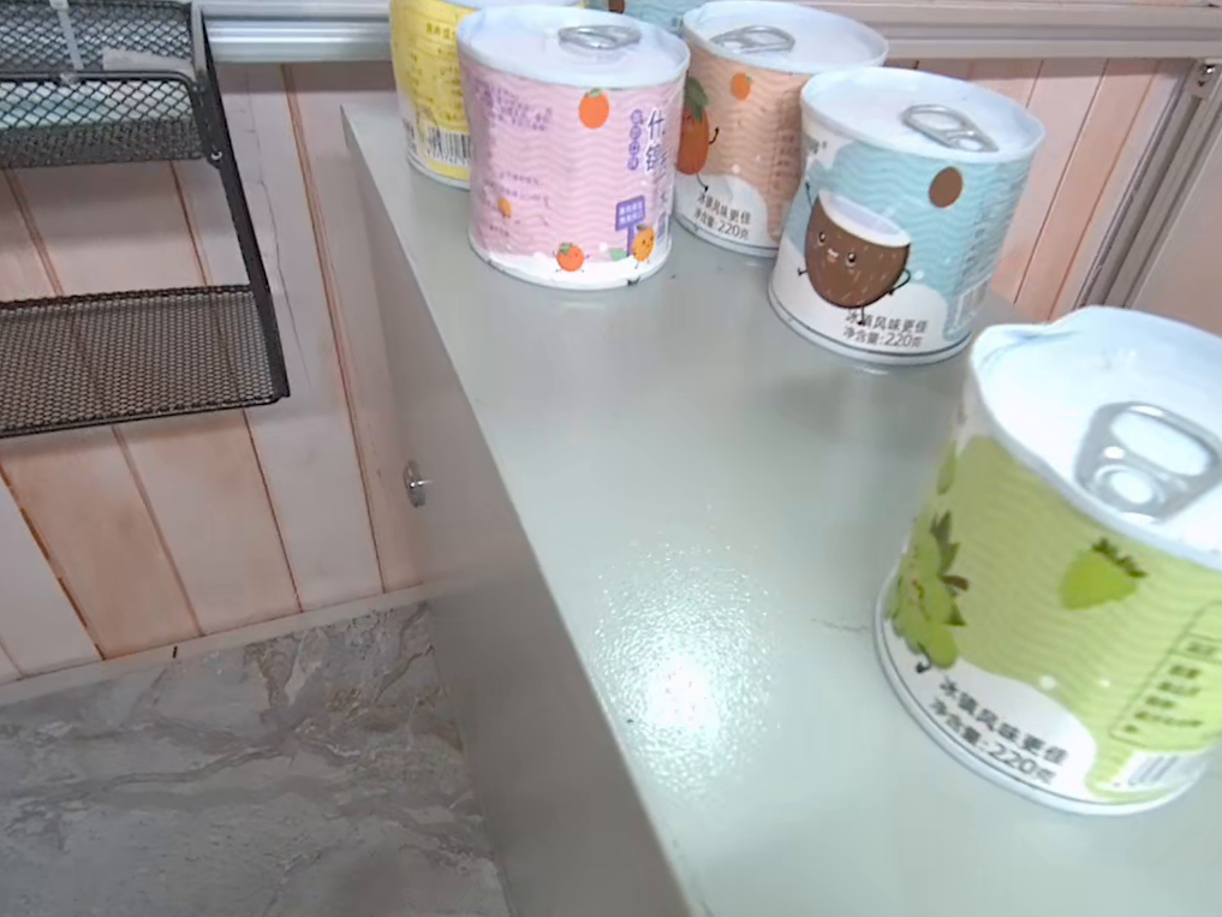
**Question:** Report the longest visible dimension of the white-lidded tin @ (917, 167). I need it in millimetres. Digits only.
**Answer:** 94

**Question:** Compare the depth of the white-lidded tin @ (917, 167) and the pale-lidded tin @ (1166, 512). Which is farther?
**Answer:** white-lidded tin

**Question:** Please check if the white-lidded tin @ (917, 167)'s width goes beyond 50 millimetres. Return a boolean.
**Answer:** true

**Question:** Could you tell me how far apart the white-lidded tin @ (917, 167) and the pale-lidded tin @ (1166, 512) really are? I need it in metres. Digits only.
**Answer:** 0.144

